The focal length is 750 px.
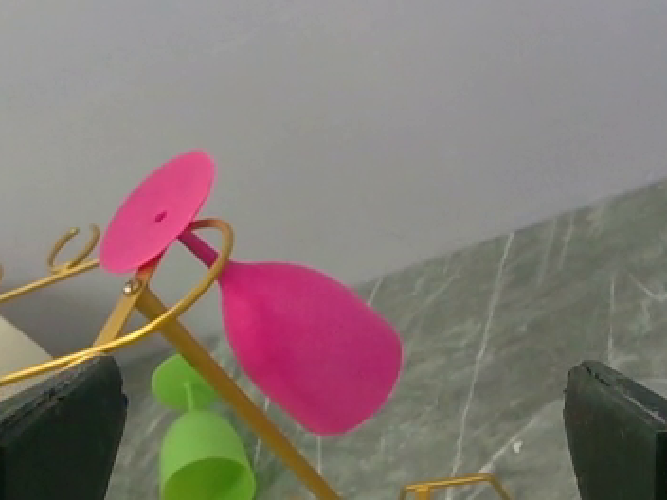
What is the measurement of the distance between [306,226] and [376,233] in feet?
0.240

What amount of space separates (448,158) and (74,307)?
48.6 centimetres

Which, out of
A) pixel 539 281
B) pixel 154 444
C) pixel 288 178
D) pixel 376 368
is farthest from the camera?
pixel 154 444

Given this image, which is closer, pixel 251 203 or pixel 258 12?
pixel 258 12

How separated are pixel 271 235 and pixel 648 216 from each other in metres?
0.375

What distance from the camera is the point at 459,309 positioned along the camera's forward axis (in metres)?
0.711

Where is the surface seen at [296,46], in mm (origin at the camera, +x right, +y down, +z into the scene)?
(-31, -174, 648)

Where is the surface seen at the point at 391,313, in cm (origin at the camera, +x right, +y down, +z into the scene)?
(6.0, 6.5, 76.0)

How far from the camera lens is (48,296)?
2.935 feet

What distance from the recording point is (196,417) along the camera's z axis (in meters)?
0.690

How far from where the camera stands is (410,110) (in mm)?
677

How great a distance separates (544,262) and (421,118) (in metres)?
0.179

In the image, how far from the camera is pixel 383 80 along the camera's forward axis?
65.9 cm

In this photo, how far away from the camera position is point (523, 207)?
73.3 cm

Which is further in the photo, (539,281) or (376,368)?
(539,281)

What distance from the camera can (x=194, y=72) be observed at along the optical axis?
0.676m

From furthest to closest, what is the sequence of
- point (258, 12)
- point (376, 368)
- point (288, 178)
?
point (288, 178) > point (258, 12) > point (376, 368)

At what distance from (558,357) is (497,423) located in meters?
0.076

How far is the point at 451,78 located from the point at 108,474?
563 mm

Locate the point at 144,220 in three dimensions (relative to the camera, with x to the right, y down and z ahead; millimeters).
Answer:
(-92, -14, 373)

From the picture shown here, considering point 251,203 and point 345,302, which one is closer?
point 345,302

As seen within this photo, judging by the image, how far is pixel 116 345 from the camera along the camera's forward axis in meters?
0.304

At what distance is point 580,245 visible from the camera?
68.6 centimetres
